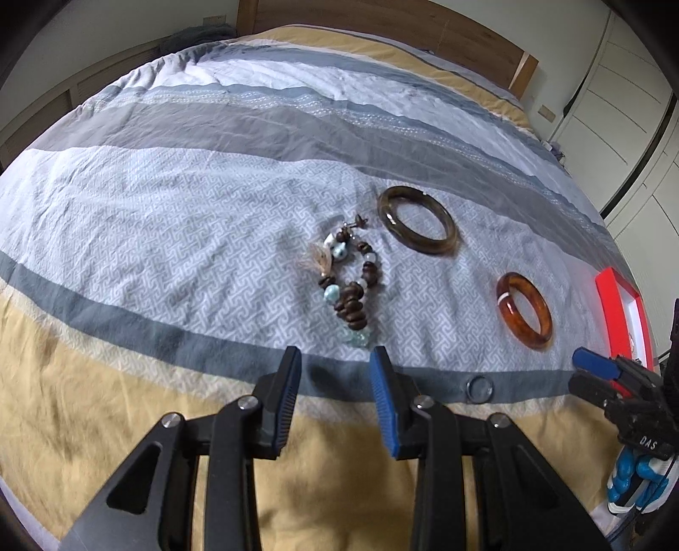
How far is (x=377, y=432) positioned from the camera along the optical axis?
0.12m

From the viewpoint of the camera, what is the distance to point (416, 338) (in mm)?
154

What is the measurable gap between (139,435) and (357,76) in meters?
0.78

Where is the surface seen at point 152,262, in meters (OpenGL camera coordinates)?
(-0.120, 0.015, -0.139)

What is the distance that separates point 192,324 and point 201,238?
0.202 ft

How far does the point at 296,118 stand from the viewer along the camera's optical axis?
28.5 centimetres

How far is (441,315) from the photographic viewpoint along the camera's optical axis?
165mm

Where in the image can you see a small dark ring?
[479, 388]

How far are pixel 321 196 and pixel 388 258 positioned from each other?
2.91 inches

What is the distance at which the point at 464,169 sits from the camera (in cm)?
30.1

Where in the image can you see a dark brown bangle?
[418, 221]

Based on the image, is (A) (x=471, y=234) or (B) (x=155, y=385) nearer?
(B) (x=155, y=385)

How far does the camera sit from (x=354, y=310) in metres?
0.14

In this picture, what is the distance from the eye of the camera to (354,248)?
17.8 centimetres

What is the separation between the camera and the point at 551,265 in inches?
9.44

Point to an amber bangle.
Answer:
(525, 310)

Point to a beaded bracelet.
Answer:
[348,288]

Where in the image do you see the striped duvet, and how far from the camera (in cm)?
[169, 211], 16.3 cm

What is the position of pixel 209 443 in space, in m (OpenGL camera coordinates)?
(-0.039, -0.049, -0.062)

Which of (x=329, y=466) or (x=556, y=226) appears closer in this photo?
(x=329, y=466)

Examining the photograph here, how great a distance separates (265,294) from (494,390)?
0.538 feet

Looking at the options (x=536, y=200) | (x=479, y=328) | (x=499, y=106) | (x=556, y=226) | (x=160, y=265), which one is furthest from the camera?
(x=499, y=106)
